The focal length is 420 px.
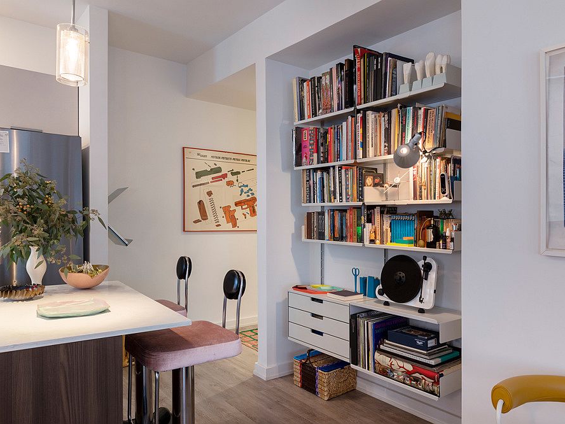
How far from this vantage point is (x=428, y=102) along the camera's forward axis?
2708 millimetres

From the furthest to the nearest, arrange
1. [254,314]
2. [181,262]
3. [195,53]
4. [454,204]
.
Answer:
[254,314] → [195,53] → [181,262] → [454,204]

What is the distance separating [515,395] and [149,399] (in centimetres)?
169

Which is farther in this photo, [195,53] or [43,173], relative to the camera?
[195,53]

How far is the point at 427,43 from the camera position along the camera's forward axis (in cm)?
276

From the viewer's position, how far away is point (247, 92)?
4.27 meters

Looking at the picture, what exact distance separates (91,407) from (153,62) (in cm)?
352

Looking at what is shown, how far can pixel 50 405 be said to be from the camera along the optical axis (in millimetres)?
1486

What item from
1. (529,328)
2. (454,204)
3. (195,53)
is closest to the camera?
(529,328)

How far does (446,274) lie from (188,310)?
2733mm

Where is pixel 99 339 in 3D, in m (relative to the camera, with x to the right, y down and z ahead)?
(-0.67, 0.47, 1.56)

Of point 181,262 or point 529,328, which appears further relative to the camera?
point 181,262

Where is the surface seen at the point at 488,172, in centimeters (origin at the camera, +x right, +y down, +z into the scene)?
(89, -17, 182)

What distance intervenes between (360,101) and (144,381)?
2088mm

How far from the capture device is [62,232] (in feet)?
7.31

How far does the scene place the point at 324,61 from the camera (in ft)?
11.2

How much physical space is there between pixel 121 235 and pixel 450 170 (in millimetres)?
3035

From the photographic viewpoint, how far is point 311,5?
2.92 m

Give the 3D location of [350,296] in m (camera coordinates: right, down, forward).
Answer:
(0.48, 0.59, 2.94)

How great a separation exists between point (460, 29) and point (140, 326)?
7.92ft

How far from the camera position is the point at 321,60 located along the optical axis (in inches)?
134

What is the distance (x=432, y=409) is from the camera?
2640 mm

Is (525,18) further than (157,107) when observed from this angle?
No
